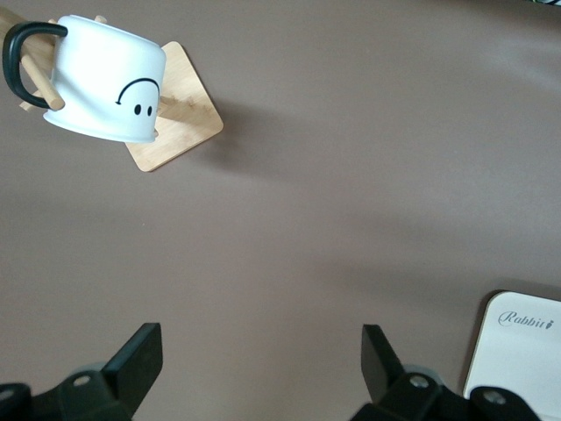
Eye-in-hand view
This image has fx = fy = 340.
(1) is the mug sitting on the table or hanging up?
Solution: it's hanging by its handle on a peg.
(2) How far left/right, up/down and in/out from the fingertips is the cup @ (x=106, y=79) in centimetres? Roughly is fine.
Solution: 13 cm left, 16 cm up, 12 cm forward.
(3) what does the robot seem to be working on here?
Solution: putting a mug on a rack or taking it off
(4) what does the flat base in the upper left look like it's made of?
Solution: it looks like it's made of light-coloured wood.
